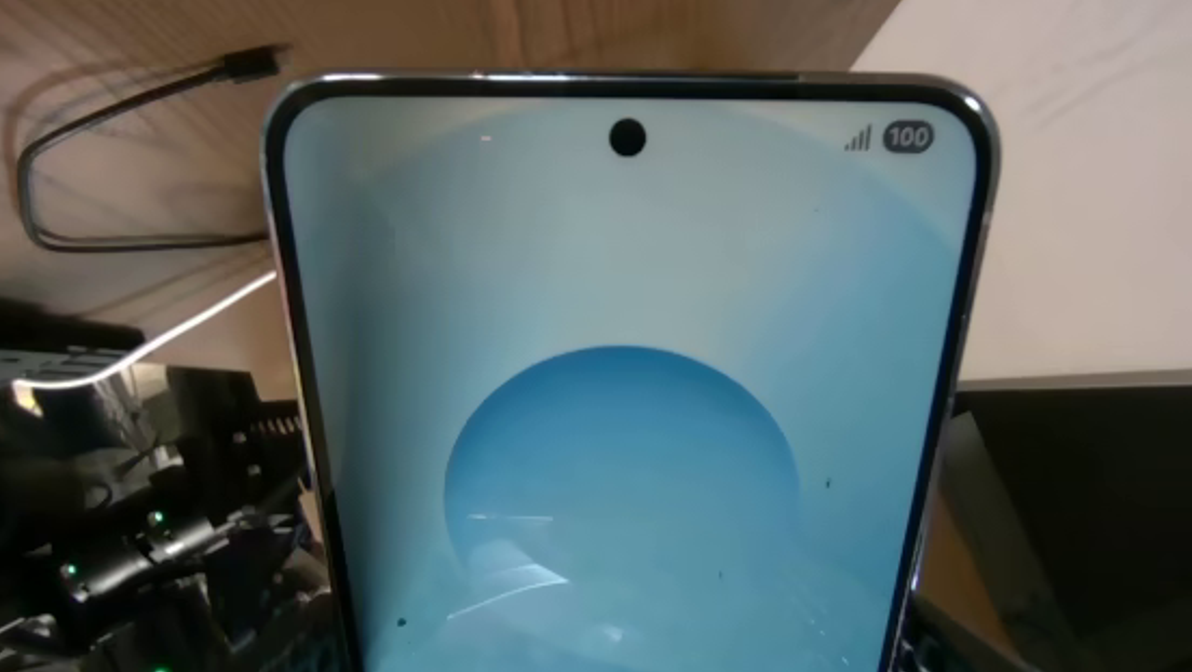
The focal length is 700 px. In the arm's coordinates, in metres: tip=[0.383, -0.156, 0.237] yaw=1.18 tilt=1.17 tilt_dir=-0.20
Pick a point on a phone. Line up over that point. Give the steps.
Phone: pixel (627, 271)
Spot straight below the gripper: (603, 636)
Offset right in the image ~ 0.022 m
Offset up in the image ~ 0.026 m
Image right, in the arm's axes = (cos(yaw), sin(yaw)) = (cos(1.18), sin(1.18)) = (0.381, 0.925)
Image up, in the arm's axes = (-sin(yaw), cos(yaw)) = (-0.925, 0.381)
Move = offset right * image right + offset up * image up = 0.022 * (0.381, 0.925) + 0.026 * (-0.925, 0.381) = (-0.016, 0.030) m
New position = tip + move = (0.383, -0.156) + (-0.016, 0.030) = (0.367, -0.126) m
Length of the move = sqrt((-0.016)**2 + 0.030**2) = 0.034 m
Lined up already (within 0.02 m)? 0.034 >= 0.02, so no
